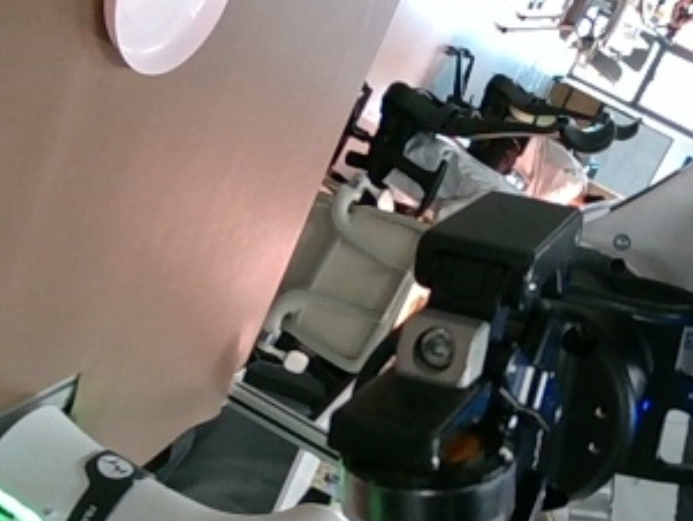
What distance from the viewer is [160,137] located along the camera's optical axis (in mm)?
989

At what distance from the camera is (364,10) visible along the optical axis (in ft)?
4.486

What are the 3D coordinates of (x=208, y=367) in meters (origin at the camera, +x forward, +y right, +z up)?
(1.503, -0.222, -0.177)

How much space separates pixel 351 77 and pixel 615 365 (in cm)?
121.8

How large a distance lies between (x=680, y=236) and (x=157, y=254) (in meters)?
0.841

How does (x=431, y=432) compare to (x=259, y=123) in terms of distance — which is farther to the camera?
(x=259, y=123)

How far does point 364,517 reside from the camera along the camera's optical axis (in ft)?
0.845

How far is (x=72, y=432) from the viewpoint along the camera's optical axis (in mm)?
1011

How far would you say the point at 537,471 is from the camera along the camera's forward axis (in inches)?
11.69

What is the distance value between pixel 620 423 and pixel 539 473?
3.3 cm

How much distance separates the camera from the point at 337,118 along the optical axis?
148.4 cm

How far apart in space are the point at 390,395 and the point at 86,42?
624 mm

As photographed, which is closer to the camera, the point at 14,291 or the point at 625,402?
the point at 625,402

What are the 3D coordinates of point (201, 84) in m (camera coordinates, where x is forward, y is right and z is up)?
(1.011, -0.155, 0.192)

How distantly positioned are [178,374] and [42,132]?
65.8 cm

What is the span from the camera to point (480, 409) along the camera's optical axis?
0.266 m

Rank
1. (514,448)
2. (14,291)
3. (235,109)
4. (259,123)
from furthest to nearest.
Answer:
1. (259,123)
2. (235,109)
3. (14,291)
4. (514,448)

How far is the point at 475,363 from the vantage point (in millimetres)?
263

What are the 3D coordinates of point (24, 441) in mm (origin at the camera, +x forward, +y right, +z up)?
(974, -334, -190)

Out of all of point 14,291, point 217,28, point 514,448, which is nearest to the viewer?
point 514,448

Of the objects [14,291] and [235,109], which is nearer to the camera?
[14,291]

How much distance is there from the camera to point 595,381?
0.292 meters

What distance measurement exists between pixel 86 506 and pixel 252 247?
56.6 centimetres
